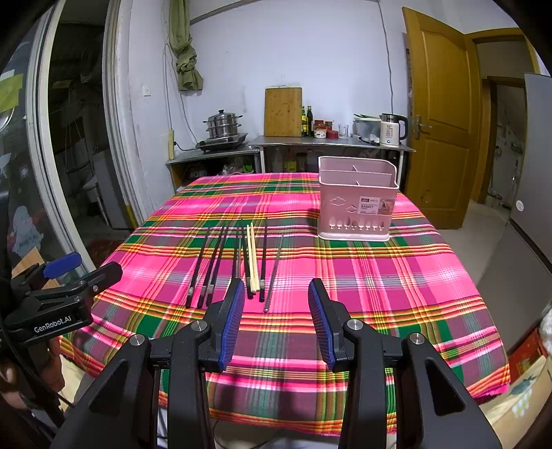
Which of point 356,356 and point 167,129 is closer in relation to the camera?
point 356,356

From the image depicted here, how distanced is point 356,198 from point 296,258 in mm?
149

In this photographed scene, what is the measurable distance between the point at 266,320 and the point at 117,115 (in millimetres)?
1514

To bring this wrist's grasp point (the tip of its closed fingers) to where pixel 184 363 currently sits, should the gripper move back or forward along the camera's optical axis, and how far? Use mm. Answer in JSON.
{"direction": "back", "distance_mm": 73}

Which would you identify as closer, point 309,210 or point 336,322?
point 336,322

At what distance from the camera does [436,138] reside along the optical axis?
1.192 meters

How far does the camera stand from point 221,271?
345mm

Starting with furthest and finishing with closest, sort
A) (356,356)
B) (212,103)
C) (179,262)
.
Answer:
(212,103), (179,262), (356,356)

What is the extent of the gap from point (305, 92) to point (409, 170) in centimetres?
106.9

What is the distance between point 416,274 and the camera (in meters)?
0.296

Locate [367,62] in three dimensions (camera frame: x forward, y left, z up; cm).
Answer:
(126.1, -79.7, 146.6)

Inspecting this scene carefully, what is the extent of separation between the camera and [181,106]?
4.842 feet

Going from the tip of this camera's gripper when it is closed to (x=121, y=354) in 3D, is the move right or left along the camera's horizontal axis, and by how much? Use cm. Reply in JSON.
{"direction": "left", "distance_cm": 5.8}

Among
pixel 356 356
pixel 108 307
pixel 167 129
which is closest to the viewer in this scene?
pixel 356 356

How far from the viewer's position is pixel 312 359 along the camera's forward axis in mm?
206

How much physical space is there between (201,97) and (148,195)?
1.038 metres

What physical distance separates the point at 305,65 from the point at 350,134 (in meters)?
0.728

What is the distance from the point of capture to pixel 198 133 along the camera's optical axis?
1772 mm

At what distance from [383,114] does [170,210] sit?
4.761 feet

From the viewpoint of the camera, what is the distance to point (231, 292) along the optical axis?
0.102 m

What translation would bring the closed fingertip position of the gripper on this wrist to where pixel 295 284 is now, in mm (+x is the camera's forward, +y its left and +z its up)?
(181, -29, -41)

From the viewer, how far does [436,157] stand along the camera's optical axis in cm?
126.8

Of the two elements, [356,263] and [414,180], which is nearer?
[356,263]

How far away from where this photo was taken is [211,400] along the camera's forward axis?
165mm

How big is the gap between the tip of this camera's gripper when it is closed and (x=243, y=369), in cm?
14.0

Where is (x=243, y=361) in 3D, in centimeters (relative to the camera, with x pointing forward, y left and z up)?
(20.8, 3.6, -14.7)

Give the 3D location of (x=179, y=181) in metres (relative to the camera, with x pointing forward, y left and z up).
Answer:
(1.608, 0.793, 0.419)
